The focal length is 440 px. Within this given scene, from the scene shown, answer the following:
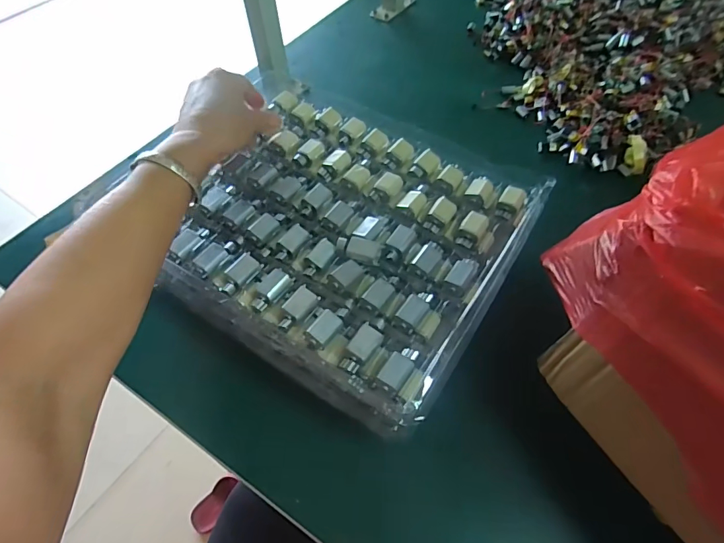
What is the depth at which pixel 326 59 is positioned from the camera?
71.0 cm

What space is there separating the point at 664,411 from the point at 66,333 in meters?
0.343

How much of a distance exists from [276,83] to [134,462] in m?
0.885

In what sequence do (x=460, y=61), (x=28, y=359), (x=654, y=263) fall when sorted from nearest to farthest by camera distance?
(x=28, y=359)
(x=654, y=263)
(x=460, y=61)

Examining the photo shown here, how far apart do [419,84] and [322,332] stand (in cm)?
48.2

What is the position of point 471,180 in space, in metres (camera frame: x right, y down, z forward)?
(0.108, -0.090, 0.430)

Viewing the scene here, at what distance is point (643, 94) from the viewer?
0.584 metres

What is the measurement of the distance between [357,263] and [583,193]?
0.333 m

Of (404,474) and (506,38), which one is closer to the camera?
(404,474)

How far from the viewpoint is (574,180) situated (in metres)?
0.544

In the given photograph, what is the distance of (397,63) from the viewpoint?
696 millimetres

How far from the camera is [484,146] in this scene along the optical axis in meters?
0.591

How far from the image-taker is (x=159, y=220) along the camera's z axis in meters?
0.300

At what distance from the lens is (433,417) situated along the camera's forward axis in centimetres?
43.7

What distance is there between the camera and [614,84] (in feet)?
1.989

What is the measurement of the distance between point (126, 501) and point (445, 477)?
84.7 cm

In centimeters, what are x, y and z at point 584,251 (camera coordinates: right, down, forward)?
(16.3, -1.5, 32.0)

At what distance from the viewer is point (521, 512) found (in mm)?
371

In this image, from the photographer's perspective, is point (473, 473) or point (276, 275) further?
point (473, 473)

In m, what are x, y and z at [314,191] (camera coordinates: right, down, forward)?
(-0.044, -0.075, 0.411)

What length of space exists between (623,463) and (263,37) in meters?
0.583

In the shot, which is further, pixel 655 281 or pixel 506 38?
pixel 506 38

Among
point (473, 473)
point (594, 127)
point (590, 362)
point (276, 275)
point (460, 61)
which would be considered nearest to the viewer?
point (590, 362)
